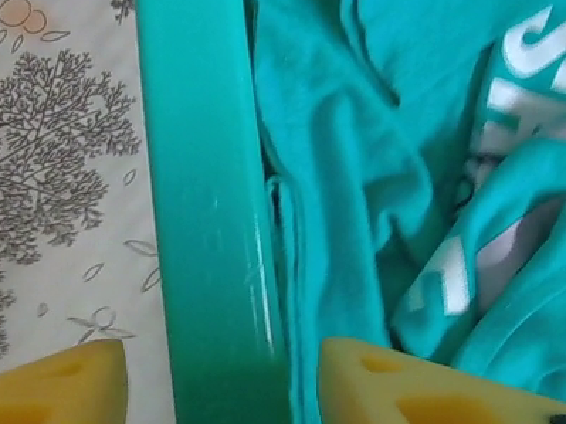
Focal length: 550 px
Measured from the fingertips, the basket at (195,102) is 4.4 cm away.
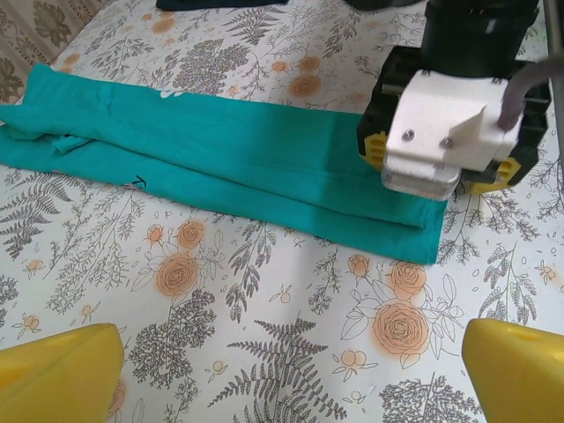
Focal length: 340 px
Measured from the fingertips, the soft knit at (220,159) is 29.2 cm away.
